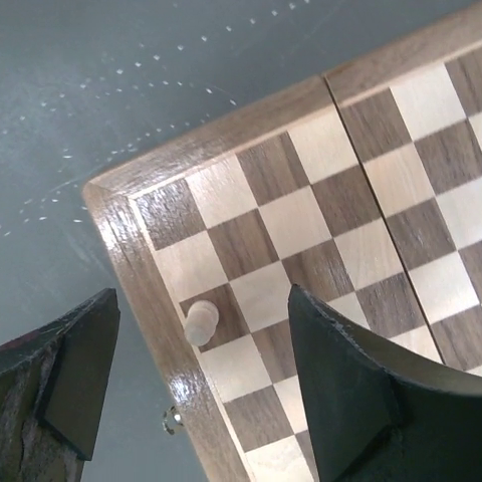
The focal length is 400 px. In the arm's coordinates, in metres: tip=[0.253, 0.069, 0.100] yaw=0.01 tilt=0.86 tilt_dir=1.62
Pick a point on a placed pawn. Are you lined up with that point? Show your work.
Placed pawn: at (201, 321)
Spot straight below the gripper: (211, 279)
Offset right in the picture ≈ -0.003 m
Offset up in the picture ≈ -0.016 m
Picture right, in the arm's axes = (cos(yaw), sin(yaw)) = (cos(0.01), sin(0.01)) = (1.000, 0.010)
Picture up, in the arm's axes = (-sin(yaw), cos(yaw)) = (-0.010, 1.000)
Move = offset right × picture right + offset up × picture up = -0.003 × (1.000, 0.010) + (-0.016) × (-0.010, 1.000) = (-0.003, -0.016) m
Target = tip + move = (0.253, 0.069) + (-0.003, -0.016) = (0.250, 0.053) m
Length of the move = √((-0.003)² + (-0.016)²) = 0.016 m
Lined up (within 0.02 m)? 0.016 < 0.02, so yes
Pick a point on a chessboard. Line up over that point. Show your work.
Chessboard: at (373, 186)
Spot straight below the gripper: (211, 279)
Offset right in the picture ≈ 0.085 m
Offset up in the picture ≈ 0.050 m
Picture right, in the arm's axes = (cos(yaw), sin(yaw)) = (cos(0.01), sin(0.01)) = (1.000, 0.010)
Picture up, in the arm's axes = (-sin(yaw), cos(yaw)) = (-0.010, 1.000)
Move = offset right × picture right + offset up × picture up = 0.085 × (1.000, 0.010) + 0.050 × (-0.010, 1.000) = (0.085, 0.051) m
Target = tip + move = (0.253, 0.069) + (0.085, 0.051) = (0.338, 0.120) m
Length of the move = √(0.085² + 0.051²) = 0.099 m
Lined up to begin with (within 0.02 m)? 0.099 ≥ 0.02, so no
